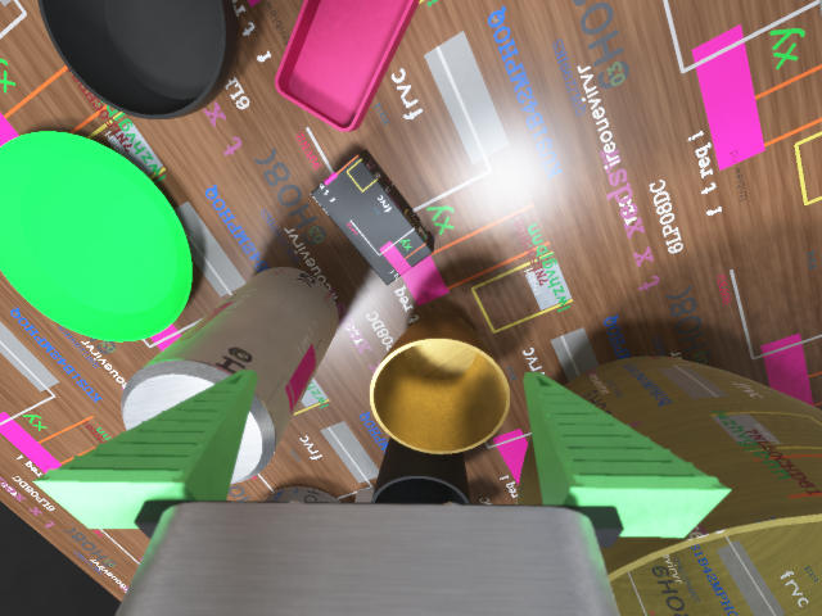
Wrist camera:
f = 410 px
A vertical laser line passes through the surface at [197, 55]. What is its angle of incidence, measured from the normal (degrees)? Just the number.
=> 0
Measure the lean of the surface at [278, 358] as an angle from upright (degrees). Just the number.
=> 0
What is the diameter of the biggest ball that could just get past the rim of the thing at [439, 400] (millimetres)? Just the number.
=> 73
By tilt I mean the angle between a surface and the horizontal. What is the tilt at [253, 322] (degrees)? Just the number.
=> 90
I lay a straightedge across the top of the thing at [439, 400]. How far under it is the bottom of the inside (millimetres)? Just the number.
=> 56
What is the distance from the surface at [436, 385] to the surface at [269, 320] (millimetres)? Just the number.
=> 128
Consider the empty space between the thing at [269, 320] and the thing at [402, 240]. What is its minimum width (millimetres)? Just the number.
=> 42
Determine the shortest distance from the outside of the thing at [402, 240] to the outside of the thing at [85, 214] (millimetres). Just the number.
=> 88
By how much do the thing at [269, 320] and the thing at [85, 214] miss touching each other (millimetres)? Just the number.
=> 29
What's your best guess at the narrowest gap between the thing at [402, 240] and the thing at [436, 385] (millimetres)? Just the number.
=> 30
